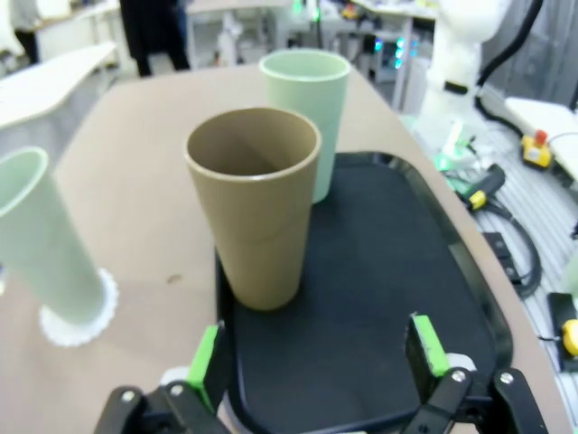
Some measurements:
Which lies at the greater depth: the surface at (278, 122) or the surface at (392, 68)? -> The surface at (392, 68).
Can you measure the surface at (404, 81) to the coaster at pixel (55, 331)? -> Approx. 97.6 in.
Please estimate how far the surface at (421, 25) lies from the surface at (392, 68). -> Approx. 26.7 in.
What's the depth to the coaster at pixel (55, 331)? -> Approx. 10.4 in.
